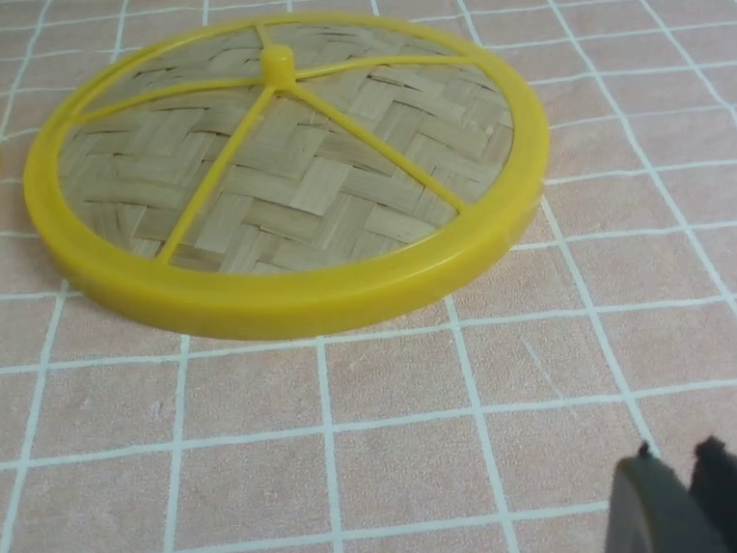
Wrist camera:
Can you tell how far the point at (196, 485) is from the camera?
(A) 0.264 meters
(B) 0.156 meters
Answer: A
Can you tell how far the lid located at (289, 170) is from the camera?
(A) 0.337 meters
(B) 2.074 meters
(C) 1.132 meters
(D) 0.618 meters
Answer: A
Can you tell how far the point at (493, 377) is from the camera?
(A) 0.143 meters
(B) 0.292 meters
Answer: B
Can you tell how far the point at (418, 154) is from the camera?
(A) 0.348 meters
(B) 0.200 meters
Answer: A
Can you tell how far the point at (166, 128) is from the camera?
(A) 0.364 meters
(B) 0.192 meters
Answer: A
